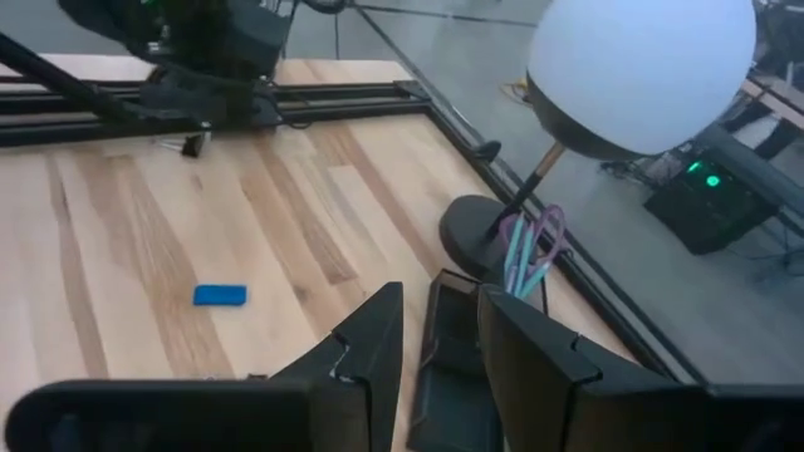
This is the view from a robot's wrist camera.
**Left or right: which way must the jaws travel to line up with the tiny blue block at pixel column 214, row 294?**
Left.

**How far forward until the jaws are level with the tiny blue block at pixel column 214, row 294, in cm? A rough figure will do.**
27 cm.

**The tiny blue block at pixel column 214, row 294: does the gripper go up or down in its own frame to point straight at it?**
Down.

